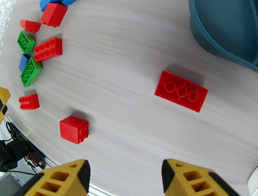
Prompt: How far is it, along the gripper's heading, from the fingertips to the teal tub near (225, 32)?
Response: 104 millimeters

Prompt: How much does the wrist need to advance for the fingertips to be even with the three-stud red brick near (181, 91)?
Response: 84 millimeters

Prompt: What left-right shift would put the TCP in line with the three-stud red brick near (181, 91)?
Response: right by 62 millimeters

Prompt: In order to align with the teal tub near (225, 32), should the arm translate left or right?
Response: right

